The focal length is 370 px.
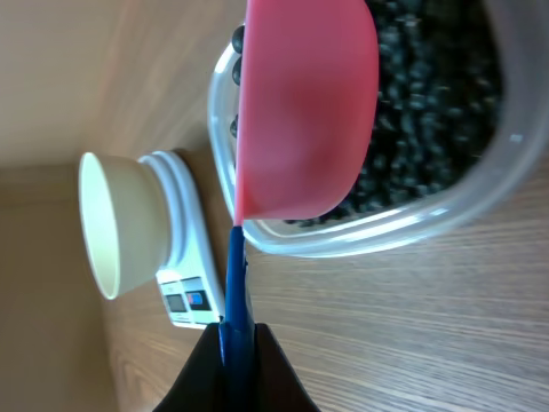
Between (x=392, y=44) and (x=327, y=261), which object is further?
(x=327, y=261)

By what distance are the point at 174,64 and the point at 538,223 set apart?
15.05 inches

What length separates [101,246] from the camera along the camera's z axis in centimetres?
46.5

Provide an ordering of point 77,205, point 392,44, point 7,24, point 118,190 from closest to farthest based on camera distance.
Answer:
point 392,44, point 118,190, point 7,24, point 77,205

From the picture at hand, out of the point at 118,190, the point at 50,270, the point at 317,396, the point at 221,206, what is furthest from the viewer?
the point at 50,270

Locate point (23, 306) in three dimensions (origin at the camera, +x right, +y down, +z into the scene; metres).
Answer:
(-0.682, 0.273, 0.942)

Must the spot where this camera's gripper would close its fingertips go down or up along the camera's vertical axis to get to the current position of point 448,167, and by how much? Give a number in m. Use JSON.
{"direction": "up", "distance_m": 0.049}

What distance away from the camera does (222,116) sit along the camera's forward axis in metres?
0.219

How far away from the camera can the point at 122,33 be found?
54.9 centimetres

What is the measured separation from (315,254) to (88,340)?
1072mm

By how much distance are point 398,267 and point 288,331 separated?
0.133 m

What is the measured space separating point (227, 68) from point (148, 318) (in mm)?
571

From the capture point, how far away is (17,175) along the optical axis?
99.9 cm

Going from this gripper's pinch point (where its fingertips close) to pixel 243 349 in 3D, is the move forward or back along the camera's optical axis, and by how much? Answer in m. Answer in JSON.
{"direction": "back", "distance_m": 0.020}

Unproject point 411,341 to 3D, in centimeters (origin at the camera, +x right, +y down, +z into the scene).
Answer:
(7.8, 7.8, 22.2)

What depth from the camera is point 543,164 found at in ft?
0.526

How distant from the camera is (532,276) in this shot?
16.9 cm

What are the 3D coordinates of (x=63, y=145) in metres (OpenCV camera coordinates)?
(-0.576, -0.164, 0.959)

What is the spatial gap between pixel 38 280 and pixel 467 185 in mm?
1139

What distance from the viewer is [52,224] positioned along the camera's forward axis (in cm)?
102.2

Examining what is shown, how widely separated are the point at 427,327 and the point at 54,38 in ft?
2.125

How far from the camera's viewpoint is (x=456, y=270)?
0.195m

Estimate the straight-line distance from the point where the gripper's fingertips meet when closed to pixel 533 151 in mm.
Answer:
90

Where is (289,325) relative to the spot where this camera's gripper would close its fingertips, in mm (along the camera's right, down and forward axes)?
(21, 66, 220)

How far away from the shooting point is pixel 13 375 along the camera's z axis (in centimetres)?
90.2

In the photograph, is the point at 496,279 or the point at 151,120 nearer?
the point at 496,279
